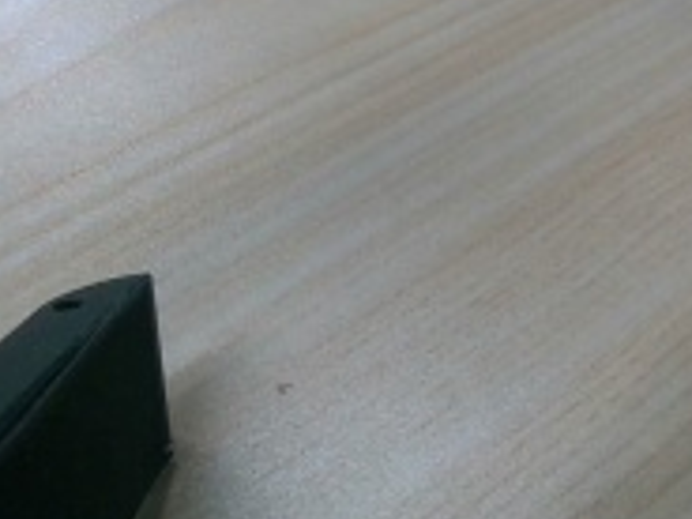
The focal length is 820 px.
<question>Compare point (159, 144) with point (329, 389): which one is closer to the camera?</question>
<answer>point (329, 389)</answer>
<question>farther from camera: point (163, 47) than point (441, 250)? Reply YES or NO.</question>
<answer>YES</answer>
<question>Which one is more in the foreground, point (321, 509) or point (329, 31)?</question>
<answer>point (321, 509)</answer>
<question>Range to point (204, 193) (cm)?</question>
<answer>12.5</answer>
